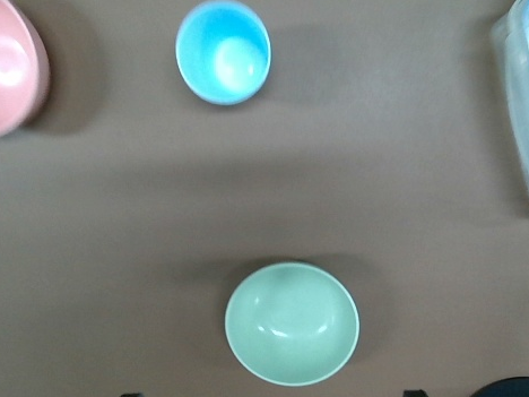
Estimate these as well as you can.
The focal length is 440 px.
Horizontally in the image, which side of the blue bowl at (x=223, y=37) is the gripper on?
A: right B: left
A: right
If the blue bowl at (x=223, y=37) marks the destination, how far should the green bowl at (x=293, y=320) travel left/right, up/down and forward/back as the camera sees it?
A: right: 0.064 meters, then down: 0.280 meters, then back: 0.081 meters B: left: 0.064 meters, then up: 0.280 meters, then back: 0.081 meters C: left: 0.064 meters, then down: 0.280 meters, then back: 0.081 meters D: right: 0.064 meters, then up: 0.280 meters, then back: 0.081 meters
B: left: 0.064 meters, then up: 0.280 meters, then back: 0.081 meters
